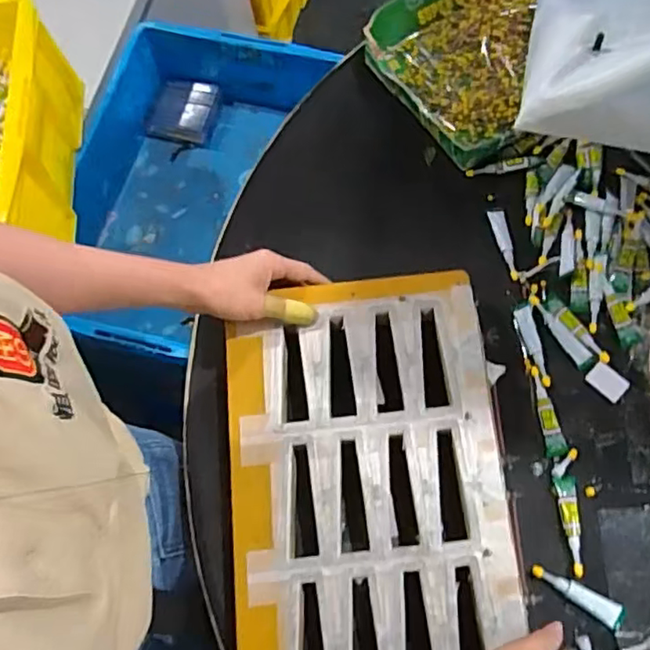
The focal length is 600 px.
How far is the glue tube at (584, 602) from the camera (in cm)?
51.3
